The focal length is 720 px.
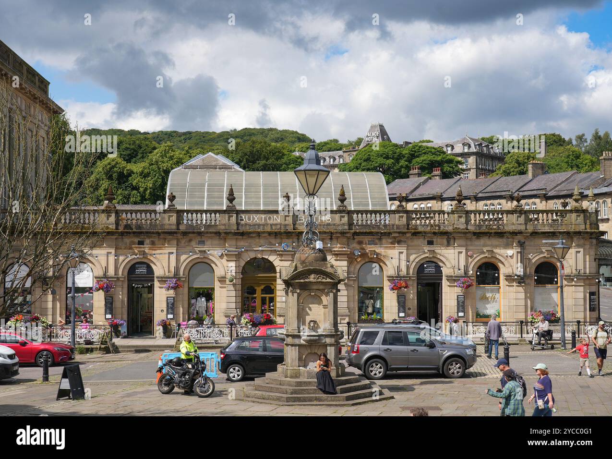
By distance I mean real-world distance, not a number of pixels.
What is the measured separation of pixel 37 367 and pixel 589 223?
89.6ft

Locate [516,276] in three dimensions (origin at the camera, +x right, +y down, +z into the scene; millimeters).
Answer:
(10726, 2407, 36588)

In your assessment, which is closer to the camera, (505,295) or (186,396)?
(186,396)

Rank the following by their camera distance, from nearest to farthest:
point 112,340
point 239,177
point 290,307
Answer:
point 290,307, point 112,340, point 239,177

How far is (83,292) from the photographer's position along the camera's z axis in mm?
36224

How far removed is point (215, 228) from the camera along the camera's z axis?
1442 inches

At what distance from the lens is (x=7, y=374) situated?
2318 cm

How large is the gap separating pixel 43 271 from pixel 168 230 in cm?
1645

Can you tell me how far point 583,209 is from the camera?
121ft

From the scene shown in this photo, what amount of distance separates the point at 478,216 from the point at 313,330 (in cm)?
2142

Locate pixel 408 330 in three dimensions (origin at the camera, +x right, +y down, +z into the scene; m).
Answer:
(3.36, 3.31, 23.51)

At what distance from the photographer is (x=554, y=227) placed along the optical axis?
3709 centimetres

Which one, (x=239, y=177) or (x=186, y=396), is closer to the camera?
(x=186, y=396)

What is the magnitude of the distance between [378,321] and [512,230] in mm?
8360

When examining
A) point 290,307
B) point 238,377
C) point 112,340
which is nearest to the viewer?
point 290,307

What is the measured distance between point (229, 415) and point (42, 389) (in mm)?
8569

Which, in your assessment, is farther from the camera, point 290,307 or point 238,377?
point 238,377

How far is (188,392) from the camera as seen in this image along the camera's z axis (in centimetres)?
1996

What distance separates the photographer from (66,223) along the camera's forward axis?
110ft

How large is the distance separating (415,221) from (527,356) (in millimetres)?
10869

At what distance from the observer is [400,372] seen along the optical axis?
970 inches

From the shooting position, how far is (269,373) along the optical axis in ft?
64.2

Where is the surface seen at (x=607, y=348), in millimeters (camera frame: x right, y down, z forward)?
(12780, 5057, 30483)
